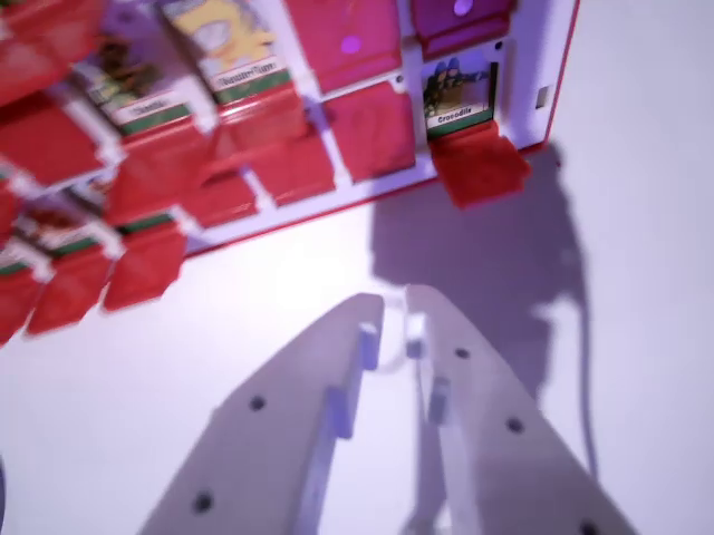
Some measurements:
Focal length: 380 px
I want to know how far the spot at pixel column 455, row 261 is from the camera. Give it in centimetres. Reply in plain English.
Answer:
Along the camera's viewing axis, the spot at pixel column 455, row 261 is 17.3 centimeters out.
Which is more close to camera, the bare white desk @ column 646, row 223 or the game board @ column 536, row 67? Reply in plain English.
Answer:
Weighing the bare white desk @ column 646, row 223 against the game board @ column 536, row 67 for camera distance, the nearer is the game board.
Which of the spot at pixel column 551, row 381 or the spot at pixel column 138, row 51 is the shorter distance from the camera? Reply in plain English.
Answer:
Between the spot at pixel column 551, row 381 and the spot at pixel column 138, row 51, the one closer to the camera is the spot at pixel column 138, row 51.
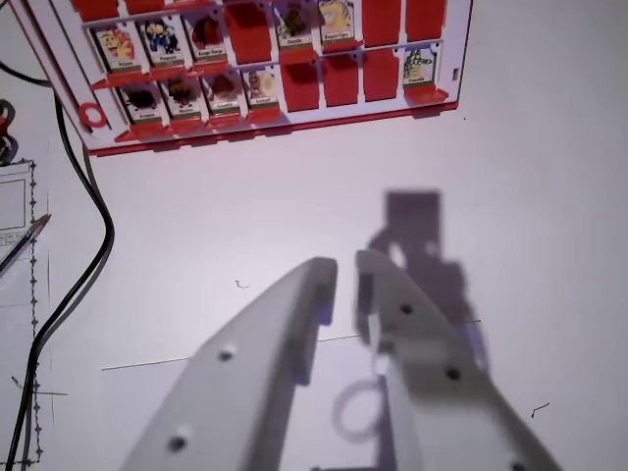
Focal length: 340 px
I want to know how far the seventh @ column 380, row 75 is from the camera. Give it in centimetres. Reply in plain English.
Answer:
Along the camera's viewing axis, the seventh @ column 380, row 75 is 26.4 centimeters out.
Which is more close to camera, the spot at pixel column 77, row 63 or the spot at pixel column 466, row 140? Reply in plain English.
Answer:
Weighing the spot at pixel column 77, row 63 against the spot at pixel column 466, row 140 for camera distance, the nearer is the spot at pixel column 77, row 63.
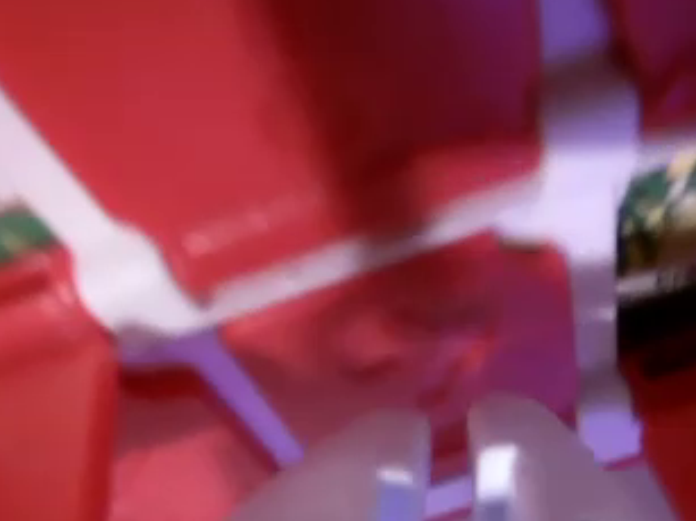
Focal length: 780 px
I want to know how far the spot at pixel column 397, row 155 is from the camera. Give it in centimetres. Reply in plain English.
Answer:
Along the camera's viewing axis, the spot at pixel column 397, row 155 is 5.0 centimeters out.
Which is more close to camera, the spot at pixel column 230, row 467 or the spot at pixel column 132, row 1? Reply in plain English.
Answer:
Weighing the spot at pixel column 230, row 467 against the spot at pixel column 132, row 1 for camera distance, the nearer is the spot at pixel column 132, row 1.
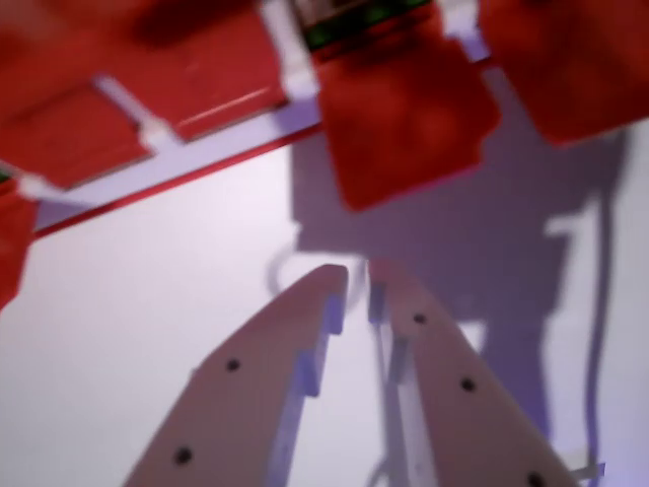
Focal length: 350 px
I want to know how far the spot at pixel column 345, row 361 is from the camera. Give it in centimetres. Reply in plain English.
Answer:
Along the camera's viewing axis, the spot at pixel column 345, row 361 is 12.7 centimeters out.
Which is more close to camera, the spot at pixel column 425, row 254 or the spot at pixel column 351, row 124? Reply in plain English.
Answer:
Weighing the spot at pixel column 425, row 254 against the spot at pixel column 351, row 124 for camera distance, the nearer is the spot at pixel column 351, row 124.
